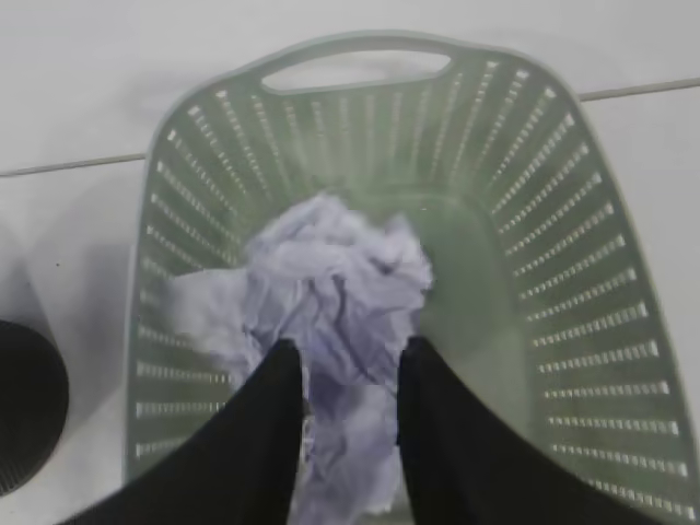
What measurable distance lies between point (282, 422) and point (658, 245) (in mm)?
231

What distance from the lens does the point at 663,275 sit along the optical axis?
0.253 meters

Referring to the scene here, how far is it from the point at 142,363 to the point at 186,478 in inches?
4.10

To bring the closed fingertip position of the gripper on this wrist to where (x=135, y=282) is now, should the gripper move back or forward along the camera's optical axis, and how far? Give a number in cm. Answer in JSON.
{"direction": "forward", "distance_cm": 4.4}

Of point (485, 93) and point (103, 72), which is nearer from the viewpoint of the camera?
point (485, 93)

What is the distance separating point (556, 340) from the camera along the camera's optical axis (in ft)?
0.721

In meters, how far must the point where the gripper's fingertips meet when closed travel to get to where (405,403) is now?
0.019

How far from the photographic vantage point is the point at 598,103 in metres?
0.280

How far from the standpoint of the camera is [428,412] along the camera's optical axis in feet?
0.286

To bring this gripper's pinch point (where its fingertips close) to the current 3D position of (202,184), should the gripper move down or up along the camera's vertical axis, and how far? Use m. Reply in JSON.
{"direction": "up", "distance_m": 0.048}

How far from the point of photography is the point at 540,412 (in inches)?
8.94

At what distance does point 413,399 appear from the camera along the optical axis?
9.8cm

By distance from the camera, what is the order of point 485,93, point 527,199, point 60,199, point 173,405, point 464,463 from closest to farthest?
point 464,463 → point 173,405 → point 485,93 → point 527,199 → point 60,199

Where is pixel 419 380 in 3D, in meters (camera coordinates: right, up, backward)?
(0.012, -0.024, -0.096)

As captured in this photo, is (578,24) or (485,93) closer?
(485,93)

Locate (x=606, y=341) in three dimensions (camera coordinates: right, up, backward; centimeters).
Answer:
(8.7, -3.4, -18.6)

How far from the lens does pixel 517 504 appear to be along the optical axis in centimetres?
6.2

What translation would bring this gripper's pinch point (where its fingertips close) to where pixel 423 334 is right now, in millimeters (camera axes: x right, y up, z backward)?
(34, -16, -122)

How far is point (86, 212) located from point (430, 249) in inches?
6.73

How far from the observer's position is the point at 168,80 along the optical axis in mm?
292

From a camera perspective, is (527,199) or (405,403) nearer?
(405,403)

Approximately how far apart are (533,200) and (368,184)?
77 millimetres

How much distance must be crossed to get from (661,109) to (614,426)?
0.176 metres

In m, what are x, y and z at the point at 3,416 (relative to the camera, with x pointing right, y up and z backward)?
(-0.131, -0.065, -0.203)

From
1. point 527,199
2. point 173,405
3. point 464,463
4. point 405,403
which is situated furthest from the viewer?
point 527,199

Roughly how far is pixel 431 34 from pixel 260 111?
13.7 centimetres

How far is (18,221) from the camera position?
0.269 metres
